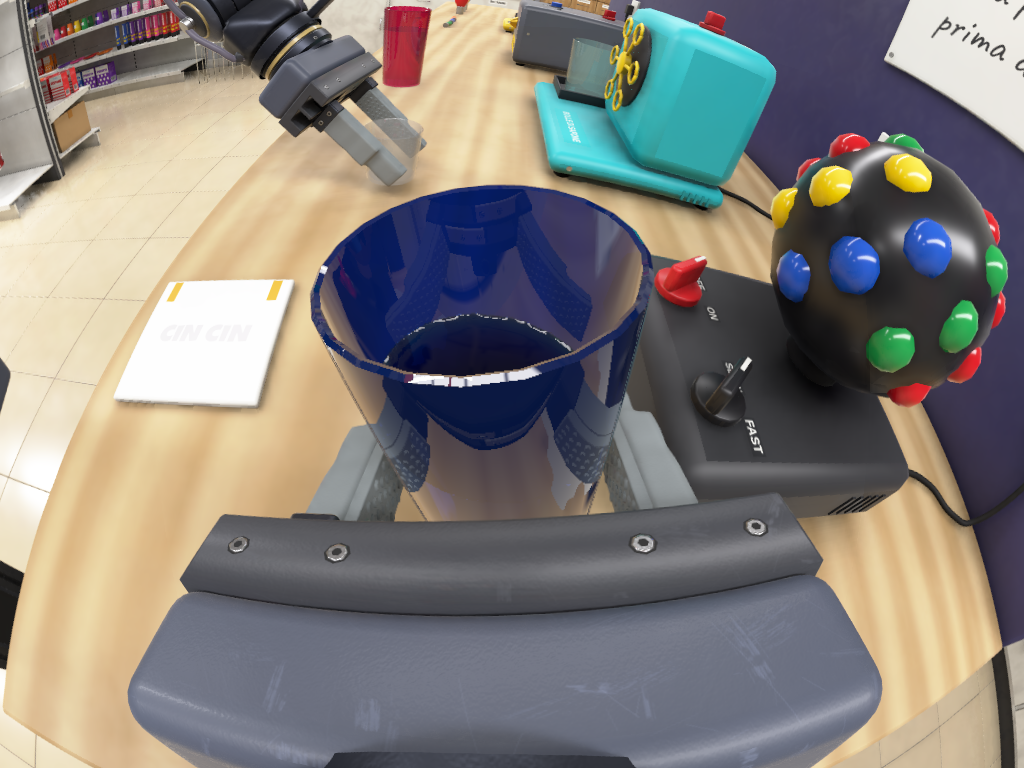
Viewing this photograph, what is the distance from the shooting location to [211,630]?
2.01 inches

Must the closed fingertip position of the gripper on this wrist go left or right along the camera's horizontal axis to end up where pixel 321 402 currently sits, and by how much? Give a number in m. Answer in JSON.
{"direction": "left", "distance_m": 0.097}

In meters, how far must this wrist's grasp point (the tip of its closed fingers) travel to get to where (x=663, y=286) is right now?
0.12

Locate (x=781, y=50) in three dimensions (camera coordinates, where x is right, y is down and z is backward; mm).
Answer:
(460, -569, -532)

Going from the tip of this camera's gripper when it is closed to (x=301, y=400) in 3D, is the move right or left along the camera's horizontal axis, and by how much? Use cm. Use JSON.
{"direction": "left", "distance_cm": 10.8}

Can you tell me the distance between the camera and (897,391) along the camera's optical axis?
15.5 cm

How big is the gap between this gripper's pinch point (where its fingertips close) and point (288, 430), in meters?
0.12

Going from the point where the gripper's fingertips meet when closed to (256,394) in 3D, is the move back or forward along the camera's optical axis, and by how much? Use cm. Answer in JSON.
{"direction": "forward", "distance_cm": 5.1}

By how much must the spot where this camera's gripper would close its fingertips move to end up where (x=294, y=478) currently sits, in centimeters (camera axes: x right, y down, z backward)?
(-10.1, 3.8, -3.4)

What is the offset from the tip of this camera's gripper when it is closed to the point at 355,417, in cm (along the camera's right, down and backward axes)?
(-7.7, 1.0, -6.1)

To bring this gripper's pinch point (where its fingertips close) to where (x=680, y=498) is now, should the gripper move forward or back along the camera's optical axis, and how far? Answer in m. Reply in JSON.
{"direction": "back", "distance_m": 0.069}

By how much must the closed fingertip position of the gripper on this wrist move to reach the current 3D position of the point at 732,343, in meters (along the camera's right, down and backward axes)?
(0.121, -0.028, -0.059)

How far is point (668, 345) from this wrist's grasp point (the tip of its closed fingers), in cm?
9.7

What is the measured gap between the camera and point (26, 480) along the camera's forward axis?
31.92 inches

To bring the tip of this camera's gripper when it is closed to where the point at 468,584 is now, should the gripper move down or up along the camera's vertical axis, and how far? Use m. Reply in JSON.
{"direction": "down", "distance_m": 0.023}

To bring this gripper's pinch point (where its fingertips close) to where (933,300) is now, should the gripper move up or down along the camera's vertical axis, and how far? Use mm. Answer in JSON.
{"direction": "up", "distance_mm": 39}

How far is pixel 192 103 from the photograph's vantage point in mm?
2553

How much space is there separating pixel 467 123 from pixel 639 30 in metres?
0.23

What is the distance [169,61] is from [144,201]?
3.36 metres

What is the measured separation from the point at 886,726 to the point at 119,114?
5.05 metres
